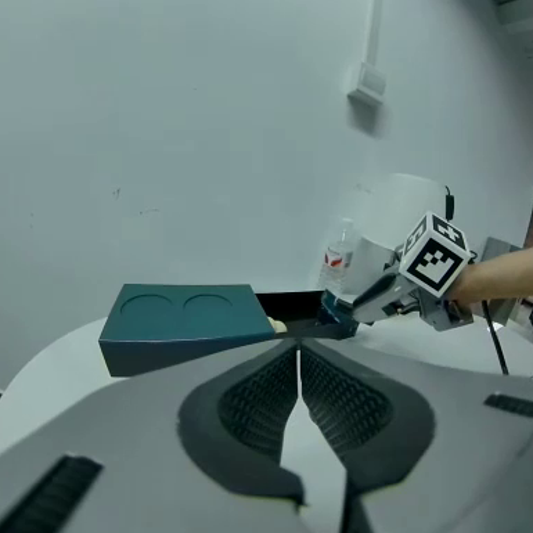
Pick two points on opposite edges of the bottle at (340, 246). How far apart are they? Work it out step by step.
Physical size ≈ 18.9 cm
Edges: (327, 289), (349, 219)
Apparent size = √((349 - 327)² + (289 - 219)²) = 73 px
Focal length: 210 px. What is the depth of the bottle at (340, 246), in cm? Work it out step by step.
Depth = focal length · physical size / apparent size = 210 · 18.9 / 73 = 54.4 cm
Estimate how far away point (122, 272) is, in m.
0.40
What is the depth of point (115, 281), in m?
0.40
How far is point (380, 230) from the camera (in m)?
0.45
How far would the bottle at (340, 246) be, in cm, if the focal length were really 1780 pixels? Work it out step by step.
Depth = focal length · physical size / apparent size = 1780 · 18.9 / 73 = 460.8 cm
